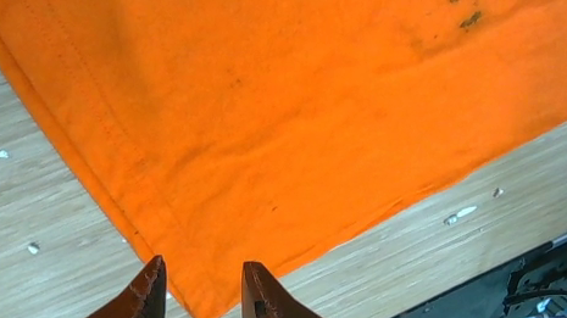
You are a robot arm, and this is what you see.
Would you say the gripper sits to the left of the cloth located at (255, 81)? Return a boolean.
True

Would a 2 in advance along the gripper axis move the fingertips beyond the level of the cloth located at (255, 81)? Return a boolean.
False

